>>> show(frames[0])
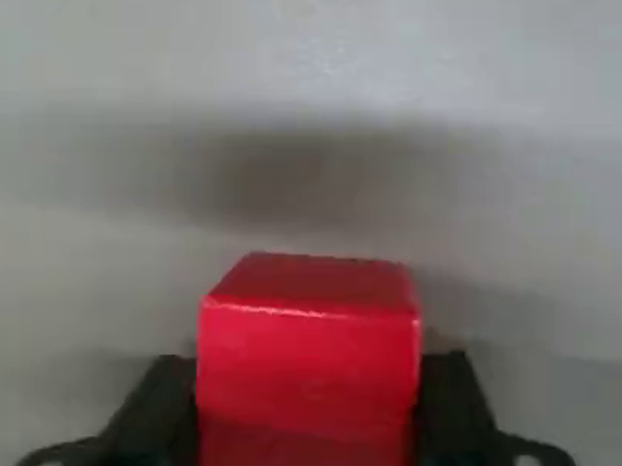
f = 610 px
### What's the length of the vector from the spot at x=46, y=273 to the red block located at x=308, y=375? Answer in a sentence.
The distance separating the spot at x=46, y=273 and the red block located at x=308, y=375 is roughly 9.8 centimeters.

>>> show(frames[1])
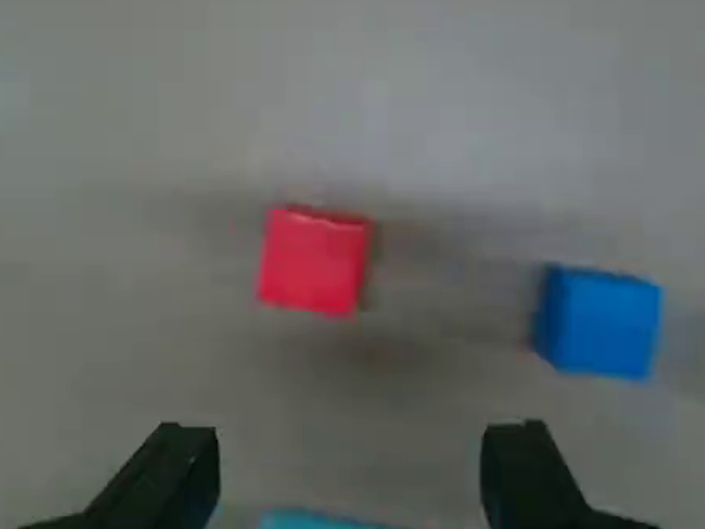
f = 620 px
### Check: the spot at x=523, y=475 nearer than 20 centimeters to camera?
yep

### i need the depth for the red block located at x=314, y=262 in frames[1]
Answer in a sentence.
The red block located at x=314, y=262 in frames[1] is at a depth of 32.1 centimeters.

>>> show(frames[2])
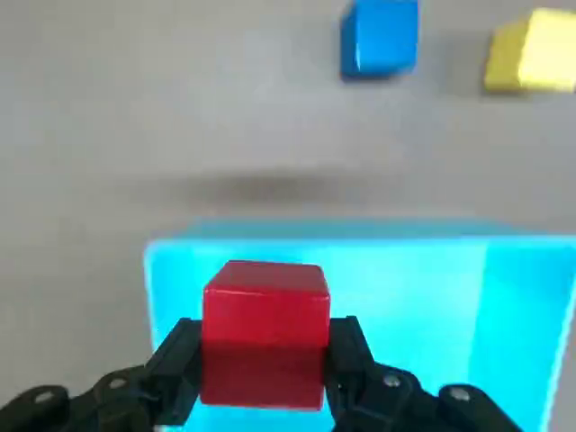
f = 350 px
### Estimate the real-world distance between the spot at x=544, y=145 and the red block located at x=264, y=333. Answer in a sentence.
In the real scene, the spot at x=544, y=145 and the red block located at x=264, y=333 are separated by 35.5 centimeters, point to point.

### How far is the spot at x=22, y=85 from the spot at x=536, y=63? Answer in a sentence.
The spot at x=22, y=85 and the spot at x=536, y=63 are 42.2 centimeters apart.

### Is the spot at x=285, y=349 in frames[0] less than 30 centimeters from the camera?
yep

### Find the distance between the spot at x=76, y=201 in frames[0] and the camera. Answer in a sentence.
The camera is separated from the spot at x=76, y=201 in frames[0] by 17.6 centimeters.

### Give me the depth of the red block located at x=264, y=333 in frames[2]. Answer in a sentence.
Judging by eye, the red block located at x=264, y=333 in frames[2] is 11.7 centimeters from the camera.

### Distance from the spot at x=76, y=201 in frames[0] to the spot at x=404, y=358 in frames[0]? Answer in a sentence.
A string stretched from the spot at x=404, y=358 in frames[0] to the spot at x=76, y=201 in frames[0] would measure 10.7 centimeters.

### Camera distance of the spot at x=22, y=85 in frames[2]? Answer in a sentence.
The estimated depth of the spot at x=22, y=85 in frames[2] from the camera is 29.5 centimeters.

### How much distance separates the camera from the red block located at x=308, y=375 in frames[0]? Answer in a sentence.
The camera's distance to the red block located at x=308, y=375 in frames[0] comes out to 12.1 centimeters.

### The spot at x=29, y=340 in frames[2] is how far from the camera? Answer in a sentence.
The scene depth at the spot at x=29, y=340 in frames[2] is 35.4 centimeters.

